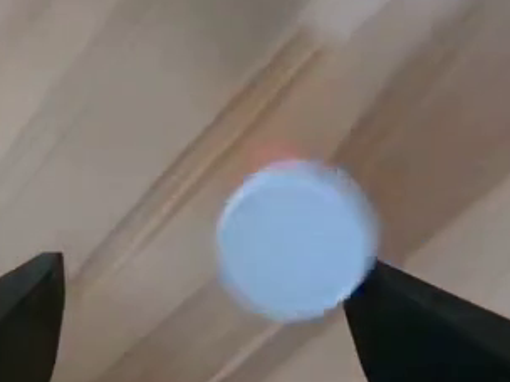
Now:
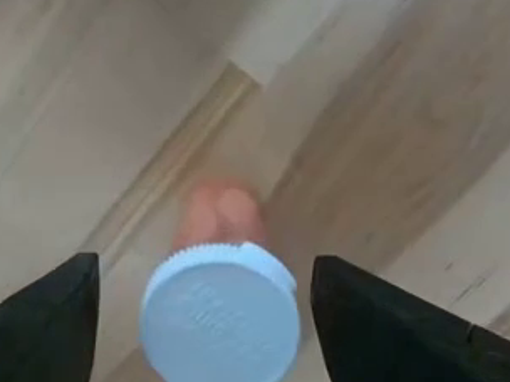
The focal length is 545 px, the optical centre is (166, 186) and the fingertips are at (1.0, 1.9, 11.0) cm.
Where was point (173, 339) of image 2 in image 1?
[252, 254]
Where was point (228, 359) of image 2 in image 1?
[308, 266]
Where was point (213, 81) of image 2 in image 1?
[289, 38]
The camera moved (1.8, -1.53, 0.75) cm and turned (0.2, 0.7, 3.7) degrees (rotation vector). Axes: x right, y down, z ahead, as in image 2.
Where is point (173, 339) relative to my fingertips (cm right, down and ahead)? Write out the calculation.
Match in image 1: (252, 254)
Lens distortion: small
Corrected for the turn = (252, 254) rotated by (-0.2, -0.7, -3.7) degrees = (249, 250)
Shift in y = 250 - 339 = -89 px
Pixels from centre = 250 - 186 = 64 px
Depth = (focal length × move down - pixels from centre × move ahead) / shift = (545 × (-1.53) - 64 × 0.75) / (-89) = (-833.85 - 48) / (-89) = -881.85 / (-89) = 9.9 cm
Right of the camera = (x - centre x) × depth / focal length = (173 - 166) × 9.9 / 545 = 0.1 cm
Down from the camera = (y - centre y) × depth / focal length = (339 - 186) × 9.9 / 545 = 2.8 cm
Offset = (right, down, depth) - fingertips = (0.1, 2.8, 9.9) - (1.0, 1.9, 11.0) = (-0.9, 0.9, -1.1) cm
Between the fingers? yes
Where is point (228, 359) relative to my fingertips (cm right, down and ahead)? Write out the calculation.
Match in image 1: (308, 266)
Lens distortion: small
Corrected for the turn = (308, 266) rotated by (-0.2, -0.7, -3.7) degrees = (306, 259)
Shift in y = 259 - 359 = -100 px
Pixels from centre = 259 - 186 = 73 px
Depth = (focal length × move down - pixels from centre × move ahead) / shift = (545 × (-1.53) - 73 × 0.75) / (-100) = (-833.85 - 54.75) / (-100) = -888.6 / (-100) = 8.9 cm
Right of the camera = (x - centre x) × depth / focal length = (228 - 166) × 8.9 / 545 = 1.0 cm
Down from the camera = (y - centre y) × depth / focal length = (359 - 186) × 8.9 / 545 = 2.8 cm
Offset = (right, down, depth) - fingertips = (1.0, 2.8, 8.9) - (1.0, 1.9, 11.0) = (0.0, 0.9, -2.1) cm
Between the fingers? yes
